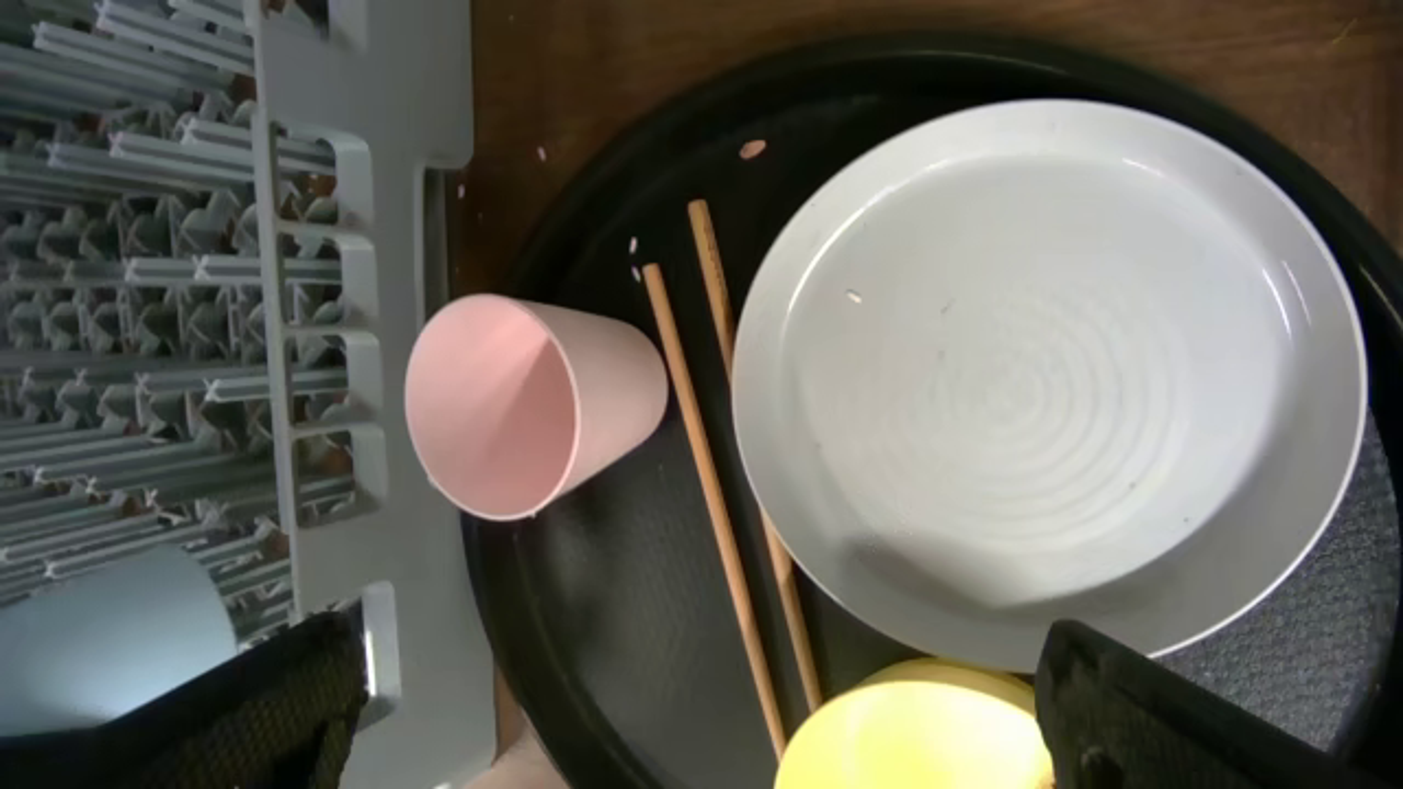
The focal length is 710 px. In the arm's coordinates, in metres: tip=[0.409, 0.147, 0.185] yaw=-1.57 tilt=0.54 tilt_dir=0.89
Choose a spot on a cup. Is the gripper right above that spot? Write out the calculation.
Cup: pixel (538, 375)
Going straight down, the gripper lands at: (911, 443)
Error right in the picture ~ -0.139 m
Error up in the picture ~ 0.022 m
Picture right, in the arm's axes = (cos(yaw), sin(yaw)) = (cos(-1.57), sin(-1.57)) = (0.001, -1.000)
Picture up, in the arm's axes = (-sin(yaw), cos(yaw)) = (1.000, 0.001)
Move = error right * picture right + error up * picture up = -0.139 * (0.001, -1.000) + 0.022 * (1.000, 0.001) = (0.022, 0.139) m
New position = tip + move = (0.409, 0.147) + (0.022, 0.139) = (0.431, 0.286) m
Length of the move = sqrt(0.022**2 + 0.139**2) = 0.141 m
Lined up (within 0.02 m)? 0.141 >= 0.02, so no
